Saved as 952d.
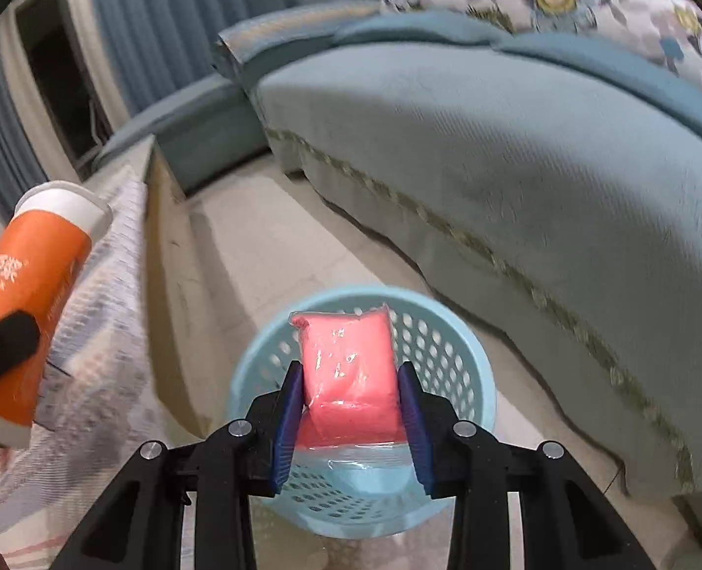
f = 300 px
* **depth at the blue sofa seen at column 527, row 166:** 28.4 cm
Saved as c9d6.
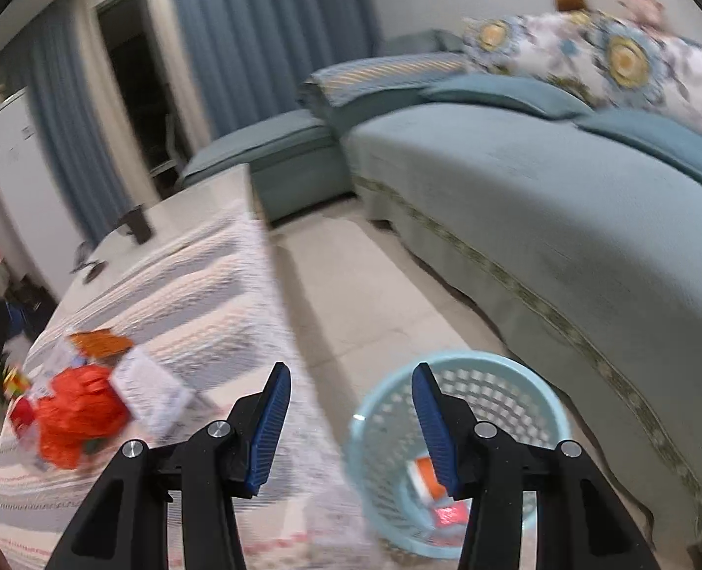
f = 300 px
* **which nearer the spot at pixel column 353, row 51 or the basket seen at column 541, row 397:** the basket seen at column 541, row 397
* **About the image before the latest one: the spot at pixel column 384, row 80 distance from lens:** 45.0 cm
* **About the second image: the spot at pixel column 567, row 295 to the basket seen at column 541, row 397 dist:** 19.2 cm
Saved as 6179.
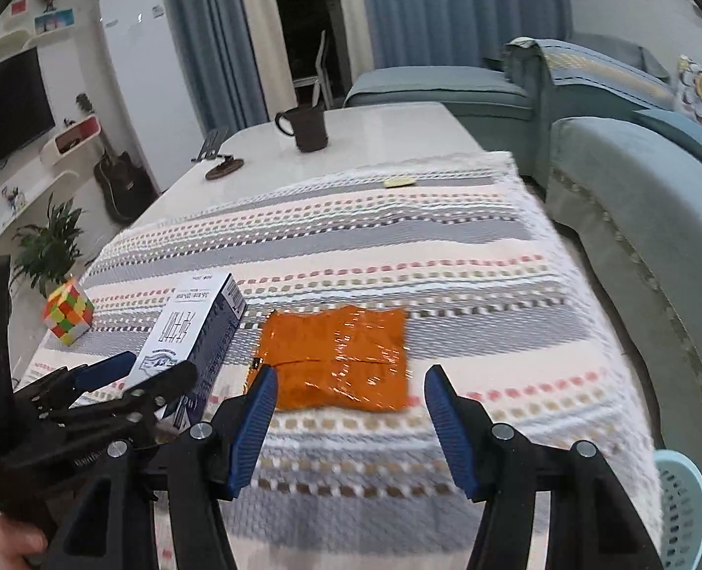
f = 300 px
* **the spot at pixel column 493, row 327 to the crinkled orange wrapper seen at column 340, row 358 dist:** 11.2 cm
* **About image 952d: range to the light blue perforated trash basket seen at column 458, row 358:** 31.0 cm
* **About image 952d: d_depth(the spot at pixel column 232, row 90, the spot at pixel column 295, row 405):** 91.3 cm
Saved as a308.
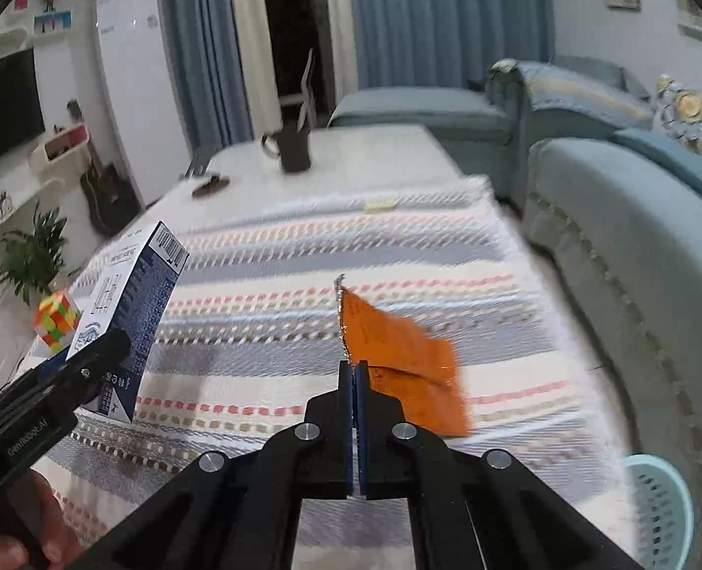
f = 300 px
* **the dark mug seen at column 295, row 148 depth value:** 57.0 cm
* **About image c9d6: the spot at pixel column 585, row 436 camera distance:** 42.5 cm
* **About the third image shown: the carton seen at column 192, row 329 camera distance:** 19.9 cm
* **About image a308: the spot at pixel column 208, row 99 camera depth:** 175.6 cm
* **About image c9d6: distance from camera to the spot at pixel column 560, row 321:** 44.0 cm
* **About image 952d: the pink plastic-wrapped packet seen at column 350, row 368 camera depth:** 11.7 cm
